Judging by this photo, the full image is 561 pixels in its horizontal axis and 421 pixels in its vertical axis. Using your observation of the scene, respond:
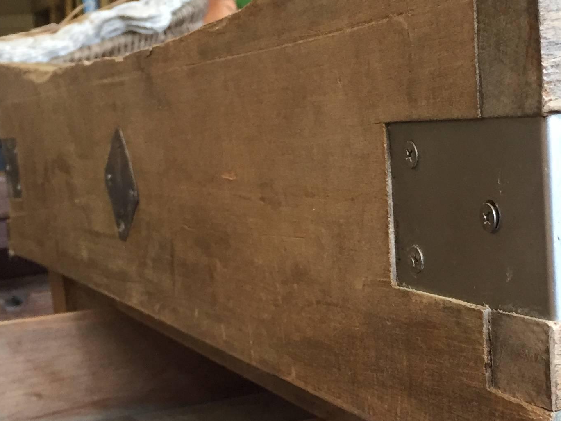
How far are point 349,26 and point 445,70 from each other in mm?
91

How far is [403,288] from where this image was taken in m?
0.46

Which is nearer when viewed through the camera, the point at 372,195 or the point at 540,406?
the point at 540,406

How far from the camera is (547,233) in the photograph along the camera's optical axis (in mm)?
350

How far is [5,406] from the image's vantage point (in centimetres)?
109

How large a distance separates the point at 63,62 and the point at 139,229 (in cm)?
48

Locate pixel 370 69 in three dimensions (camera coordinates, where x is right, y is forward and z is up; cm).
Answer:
(4, 46, 6)

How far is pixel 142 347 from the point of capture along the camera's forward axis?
3.74ft

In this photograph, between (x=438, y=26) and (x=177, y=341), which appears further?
(x=177, y=341)

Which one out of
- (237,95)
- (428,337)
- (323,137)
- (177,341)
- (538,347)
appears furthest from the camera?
(177,341)

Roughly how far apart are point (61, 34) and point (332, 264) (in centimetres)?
166

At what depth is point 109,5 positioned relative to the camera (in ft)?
7.39

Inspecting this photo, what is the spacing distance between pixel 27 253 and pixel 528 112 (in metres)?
1.07

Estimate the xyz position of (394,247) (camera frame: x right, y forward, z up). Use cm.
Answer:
(5, 46, -2)

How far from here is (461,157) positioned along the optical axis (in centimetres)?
40

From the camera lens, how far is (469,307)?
0.40 meters

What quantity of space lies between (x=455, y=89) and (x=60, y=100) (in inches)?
29.3

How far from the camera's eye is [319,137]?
20.8 inches

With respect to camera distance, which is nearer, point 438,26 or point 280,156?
point 438,26

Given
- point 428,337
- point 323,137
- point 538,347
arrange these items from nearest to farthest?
1. point 538,347
2. point 428,337
3. point 323,137

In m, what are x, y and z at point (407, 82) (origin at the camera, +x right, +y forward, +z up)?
(0.05, 0.43, 0.05)

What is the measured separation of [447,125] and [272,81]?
0.61ft

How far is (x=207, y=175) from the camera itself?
0.71m
